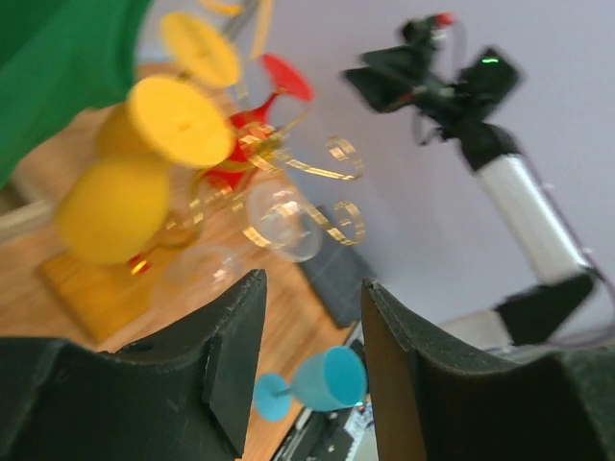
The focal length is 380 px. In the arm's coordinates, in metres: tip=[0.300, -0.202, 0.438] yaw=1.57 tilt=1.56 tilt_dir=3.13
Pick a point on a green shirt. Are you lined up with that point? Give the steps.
Green shirt: pixel (67, 50)
Where the gripper would land if it went straight down: (63, 433)
Offset right in the picture ≈ -0.140 m
Offset up in the picture ≈ 0.188 m
Picture right, in the arm's axes = (cos(yaw), sin(yaw)) = (cos(1.57), sin(1.57)) = (0.001, 1.000)
Picture up, in the arm's axes = (-sin(yaw), cos(yaw)) = (-1.000, 0.001)
Move = offset right × picture right + offset up × picture up = -0.140 × (0.001, 1.000) + 0.188 × (-1.000, 0.001) = (-0.188, -0.140) m
Target = tip + move = (0.300, -0.202) + (-0.188, -0.140) = (0.112, -0.342) m
Distance to move = √((-0.188)² + (-0.140)²) = 0.234 m
Lined up (within 0.02 m)? 0.234 ≥ 0.02, so no
